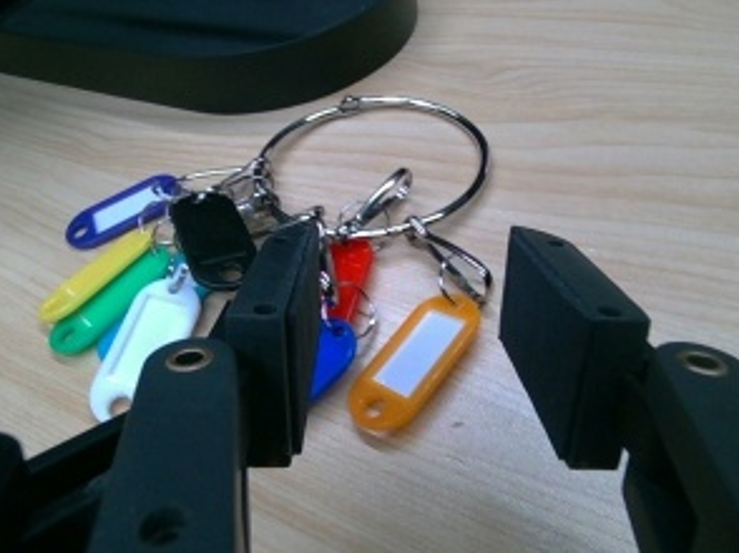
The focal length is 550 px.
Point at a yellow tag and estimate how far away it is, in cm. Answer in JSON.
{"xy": [398, 383], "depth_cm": 14.7}
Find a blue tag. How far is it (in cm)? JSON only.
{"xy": [338, 343], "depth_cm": 15.1}
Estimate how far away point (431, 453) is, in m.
0.138
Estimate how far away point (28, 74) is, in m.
0.292
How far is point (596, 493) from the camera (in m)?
0.127
